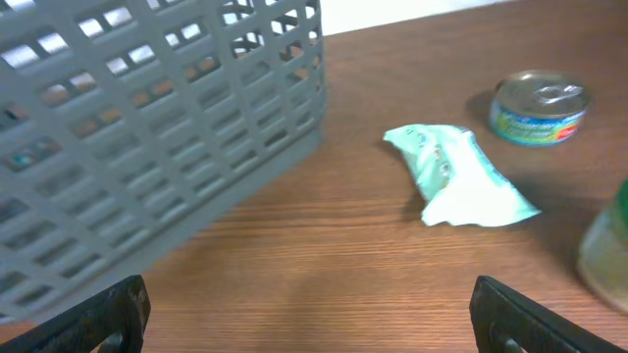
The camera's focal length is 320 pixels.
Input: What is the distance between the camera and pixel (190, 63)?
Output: ~204 millimeters
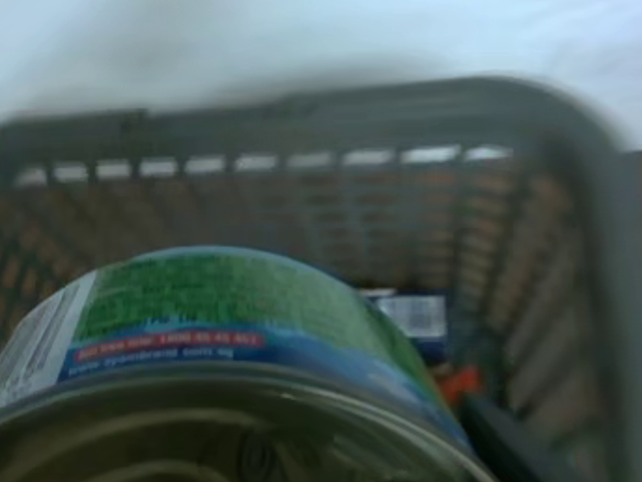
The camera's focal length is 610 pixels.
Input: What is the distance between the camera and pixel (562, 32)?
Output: ~498 millimeters
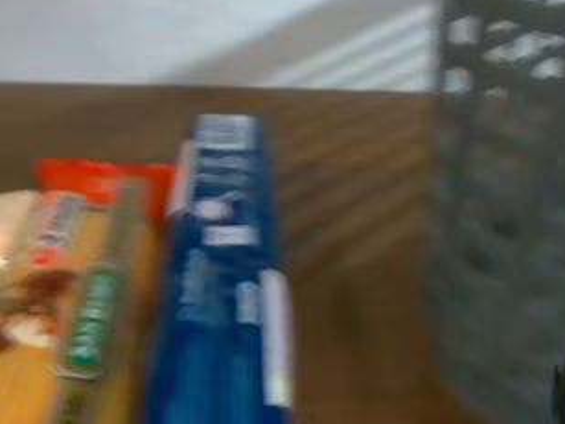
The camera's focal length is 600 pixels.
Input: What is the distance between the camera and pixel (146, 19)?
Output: ~582 millimeters
